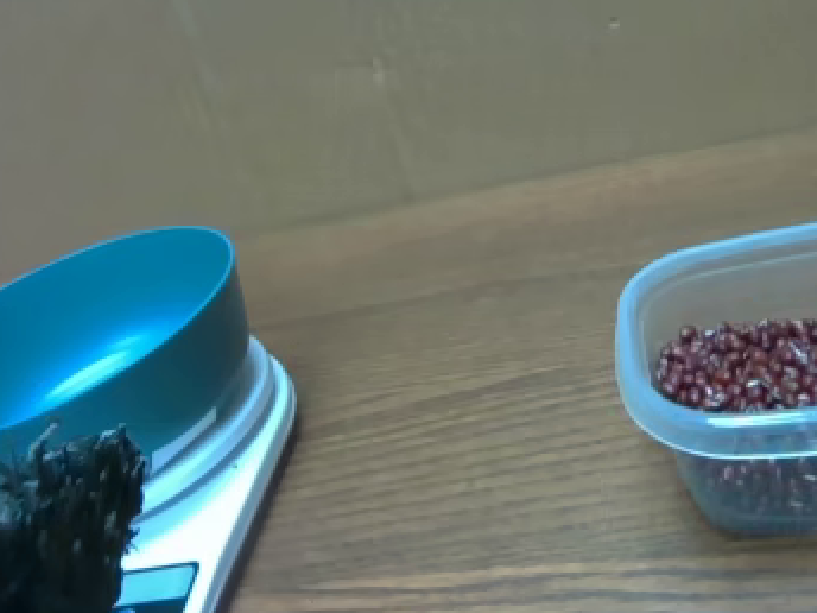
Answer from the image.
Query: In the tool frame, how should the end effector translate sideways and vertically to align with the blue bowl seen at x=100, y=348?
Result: 238 millimetres left; 188 millimetres down
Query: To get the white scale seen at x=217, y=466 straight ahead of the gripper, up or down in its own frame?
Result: down
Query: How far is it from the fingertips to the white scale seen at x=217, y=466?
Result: 313 millimetres
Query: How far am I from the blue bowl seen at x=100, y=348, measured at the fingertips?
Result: 416 millimetres
